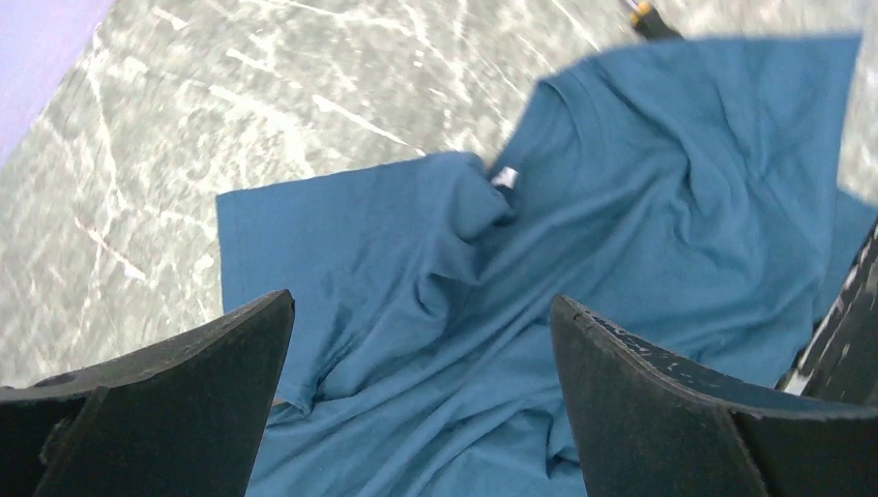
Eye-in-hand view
The left/right displacement of the screwdriver at [647, 23] relative to the tool tip is 16.9 cm to the right.
From the end effector fingertips to the cloth at [663, 209] it is 24.4 cm.
The photo places the screwdriver at [647, 23] at a depth of 34.9 cm.
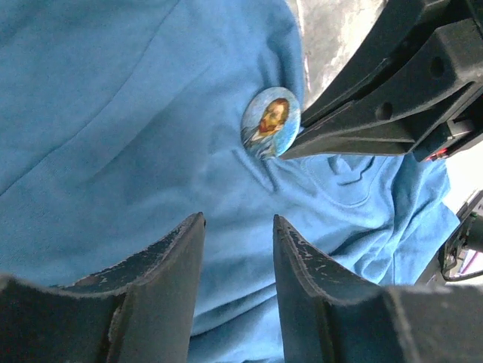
The left/right displacement of the cloth at [95, 91] relative to the tool tip is 6.4 cm to the left.
The photo places the cloth at [95, 91] at a depth of 14.5 cm.
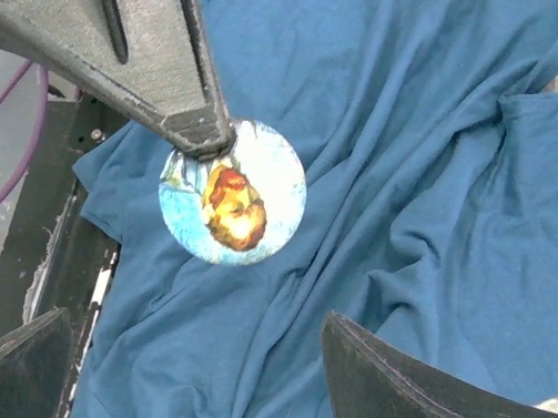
The left/right displacement of the cloth at [482, 233] relative to the tool tip is 19.8 cm to the right.
The photo places the cloth at [482, 233] at a depth of 34.2 cm.
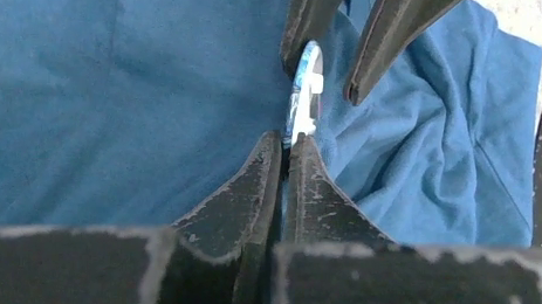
The left/right displacement of the cloth at [53, 82] relative to the tool tip is 10.1 cm to the left.
The photo places the cloth at [53, 82] at a depth of 20.6 cm.
